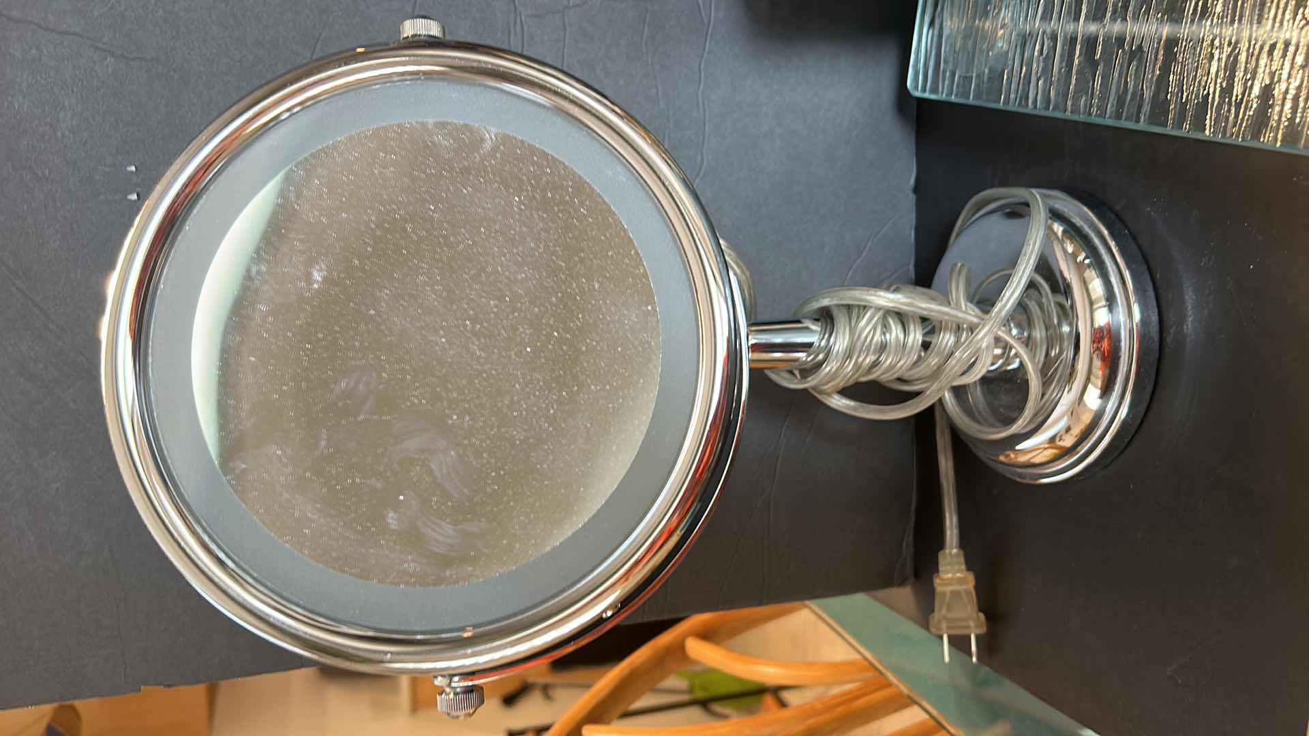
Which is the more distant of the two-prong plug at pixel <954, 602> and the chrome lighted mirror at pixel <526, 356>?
The two-prong plug
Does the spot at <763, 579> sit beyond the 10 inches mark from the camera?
Yes
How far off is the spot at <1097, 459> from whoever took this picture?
50.3 centimeters
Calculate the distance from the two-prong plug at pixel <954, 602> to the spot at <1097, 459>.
10.6 centimeters
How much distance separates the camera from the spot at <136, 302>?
41.1 centimeters
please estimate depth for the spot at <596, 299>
42.6 centimeters
